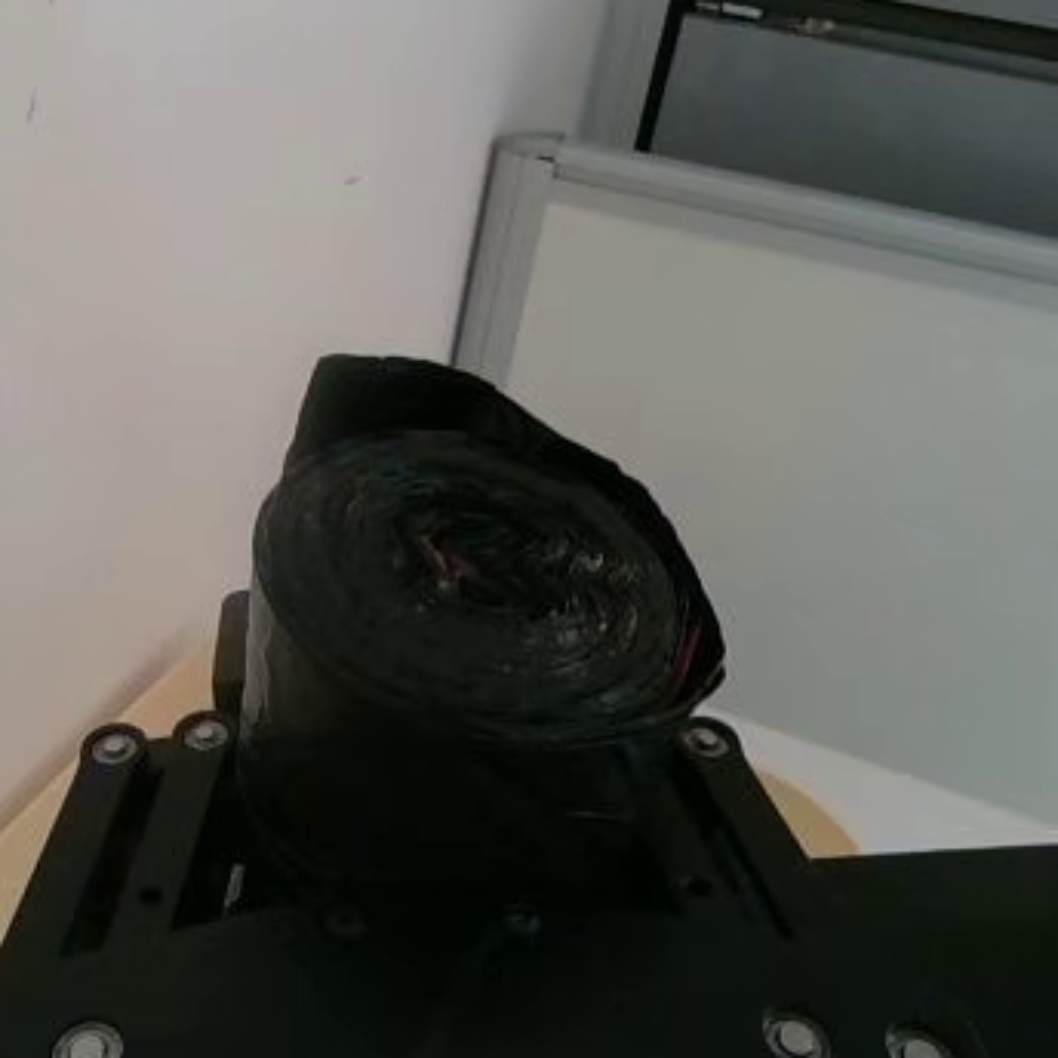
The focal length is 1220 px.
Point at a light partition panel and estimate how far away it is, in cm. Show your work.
Pixel: (924, 530)
Edges: (867, 757), (974, 226)
Apparent size = sqrt((974 - 867)**2 + (757 - 226)**2) = 542 px
Physical size ~ 33.7 cm
Depth = focal length * physical size / apparent size = 1220 * 33.7 / 542 = 75.9 cm
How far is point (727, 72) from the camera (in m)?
1.049
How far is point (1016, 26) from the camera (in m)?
0.974
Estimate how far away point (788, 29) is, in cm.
102.2
